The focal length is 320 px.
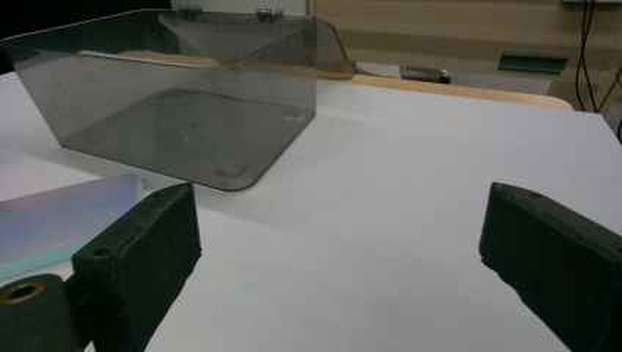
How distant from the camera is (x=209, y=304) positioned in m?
0.171

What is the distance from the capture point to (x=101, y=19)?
1.085ft

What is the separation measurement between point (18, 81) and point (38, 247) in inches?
16.10

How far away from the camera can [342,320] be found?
163 millimetres

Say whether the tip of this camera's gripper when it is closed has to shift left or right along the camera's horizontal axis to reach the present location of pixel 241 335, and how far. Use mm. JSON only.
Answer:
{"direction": "left", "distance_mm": 43}

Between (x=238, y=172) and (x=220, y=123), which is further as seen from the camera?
(x=238, y=172)

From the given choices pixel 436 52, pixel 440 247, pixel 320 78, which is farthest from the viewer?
pixel 436 52

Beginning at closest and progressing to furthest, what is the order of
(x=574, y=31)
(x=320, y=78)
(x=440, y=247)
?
(x=440, y=247) → (x=320, y=78) → (x=574, y=31)

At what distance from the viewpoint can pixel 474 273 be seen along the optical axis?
184 millimetres

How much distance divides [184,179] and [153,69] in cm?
9.1

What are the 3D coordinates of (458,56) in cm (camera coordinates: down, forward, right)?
(-47.9, 126.0, 59.2)

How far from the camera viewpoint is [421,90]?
1.458 ft

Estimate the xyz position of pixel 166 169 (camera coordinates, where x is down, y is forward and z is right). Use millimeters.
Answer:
(-6, 261, -118)

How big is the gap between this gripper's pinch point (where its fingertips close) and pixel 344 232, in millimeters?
104

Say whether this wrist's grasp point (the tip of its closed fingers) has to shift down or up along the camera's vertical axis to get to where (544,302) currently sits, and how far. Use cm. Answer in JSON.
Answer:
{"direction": "down", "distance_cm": 2.2}

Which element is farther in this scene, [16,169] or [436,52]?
[436,52]

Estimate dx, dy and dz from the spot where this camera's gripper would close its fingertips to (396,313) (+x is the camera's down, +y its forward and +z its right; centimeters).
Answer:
(6.3, 5.3, 3.6)

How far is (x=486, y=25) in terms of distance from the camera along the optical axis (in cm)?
115.4

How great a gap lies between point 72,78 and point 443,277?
11.64 inches

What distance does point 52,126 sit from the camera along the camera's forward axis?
11.55 inches

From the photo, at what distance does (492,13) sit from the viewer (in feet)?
3.695

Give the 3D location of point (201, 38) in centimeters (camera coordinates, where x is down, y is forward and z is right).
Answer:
(-16.2, 37.1, -12.7)

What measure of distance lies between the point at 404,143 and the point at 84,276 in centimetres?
28.1

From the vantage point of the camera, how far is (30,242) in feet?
0.689

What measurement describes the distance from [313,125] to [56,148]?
25.4 centimetres

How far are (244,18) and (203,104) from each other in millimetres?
179

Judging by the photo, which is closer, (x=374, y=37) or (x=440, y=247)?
(x=440, y=247)
